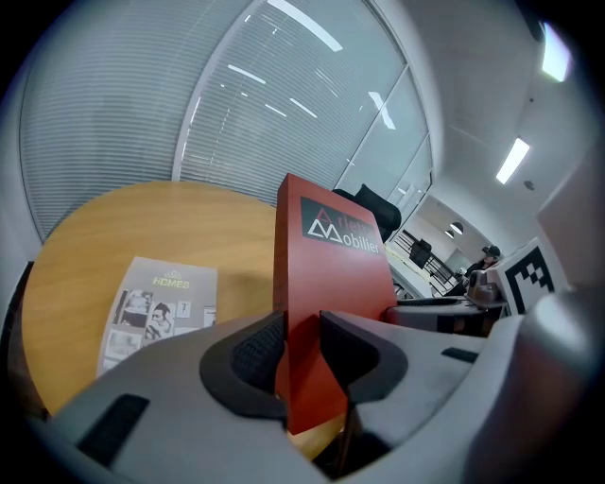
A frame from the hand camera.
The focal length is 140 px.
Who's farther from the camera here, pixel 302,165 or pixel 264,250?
Pixel 302,165.
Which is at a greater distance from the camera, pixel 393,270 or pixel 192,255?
Pixel 393,270.
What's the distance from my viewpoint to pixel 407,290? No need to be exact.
88 cm.
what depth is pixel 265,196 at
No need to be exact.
90 cm.
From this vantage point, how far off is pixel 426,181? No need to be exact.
230 cm.
